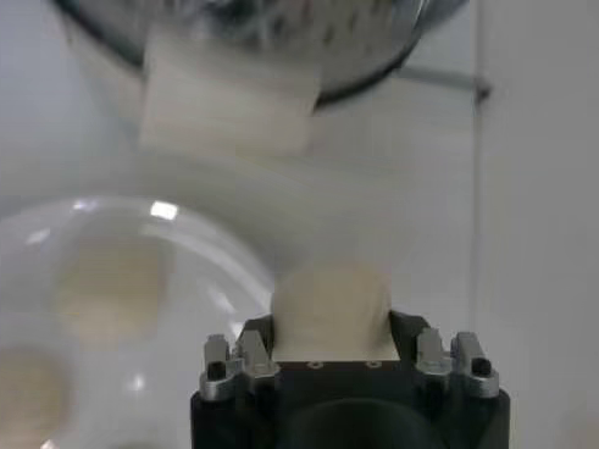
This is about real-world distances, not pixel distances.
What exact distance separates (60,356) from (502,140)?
20.15 inches

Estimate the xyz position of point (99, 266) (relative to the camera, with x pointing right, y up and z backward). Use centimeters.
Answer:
(-16.7, -3.5, -34.0)

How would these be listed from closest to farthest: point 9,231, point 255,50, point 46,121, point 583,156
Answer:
point 255,50
point 9,231
point 46,121
point 583,156

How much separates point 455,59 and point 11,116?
467 mm

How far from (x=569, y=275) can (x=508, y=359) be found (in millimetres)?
143

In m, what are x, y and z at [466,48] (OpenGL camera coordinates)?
(0.208, 0.220, -0.493)

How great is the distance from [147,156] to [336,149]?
18.6 cm

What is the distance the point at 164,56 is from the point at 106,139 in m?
0.21

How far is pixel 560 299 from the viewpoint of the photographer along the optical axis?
1.580 feet

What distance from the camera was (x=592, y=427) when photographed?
46.9 centimetres

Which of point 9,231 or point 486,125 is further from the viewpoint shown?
point 486,125

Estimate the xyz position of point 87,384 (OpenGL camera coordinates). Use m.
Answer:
(-0.173, -0.131, -0.330)

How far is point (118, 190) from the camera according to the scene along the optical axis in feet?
1.17

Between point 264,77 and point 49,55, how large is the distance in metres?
0.27

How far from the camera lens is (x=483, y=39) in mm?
498

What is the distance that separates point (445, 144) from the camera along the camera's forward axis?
467 mm

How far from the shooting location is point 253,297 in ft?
1.22

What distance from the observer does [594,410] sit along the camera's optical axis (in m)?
0.47

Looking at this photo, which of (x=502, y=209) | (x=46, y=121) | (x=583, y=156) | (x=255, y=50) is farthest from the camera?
(x=583, y=156)

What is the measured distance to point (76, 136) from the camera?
354 mm

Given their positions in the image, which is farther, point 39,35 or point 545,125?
point 545,125

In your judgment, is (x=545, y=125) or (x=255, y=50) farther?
(x=545, y=125)

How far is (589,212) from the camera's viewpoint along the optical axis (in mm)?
513
